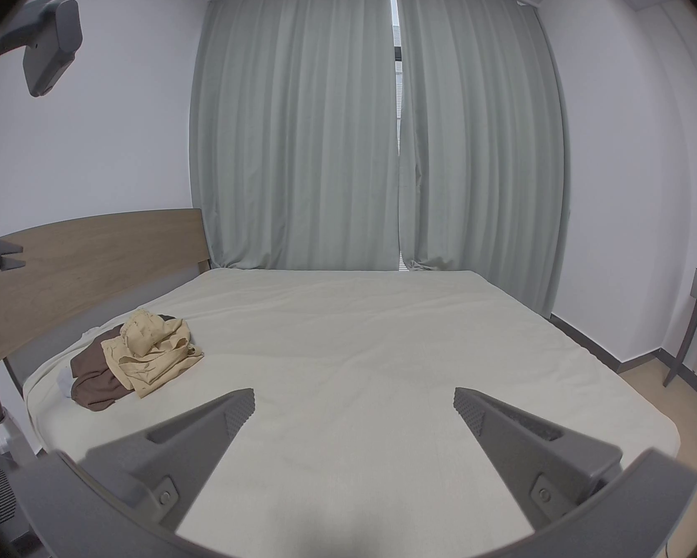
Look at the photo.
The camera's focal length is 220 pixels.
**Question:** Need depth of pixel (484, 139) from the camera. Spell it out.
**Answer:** One hundred twelve centimetres.

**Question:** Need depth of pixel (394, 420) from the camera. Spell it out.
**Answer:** Thirty-six centimetres.

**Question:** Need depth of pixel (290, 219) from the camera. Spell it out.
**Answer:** One hundred forty-three centimetres.

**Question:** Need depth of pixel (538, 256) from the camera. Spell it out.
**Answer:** One hundred twenty-seven centimetres.

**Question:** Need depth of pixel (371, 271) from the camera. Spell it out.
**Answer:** One hundred fifty-one centimetres.

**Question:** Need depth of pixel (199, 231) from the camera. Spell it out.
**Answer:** One hundred forty centimetres.

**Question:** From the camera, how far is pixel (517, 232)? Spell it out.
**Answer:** One hundred twenty-six centimetres.

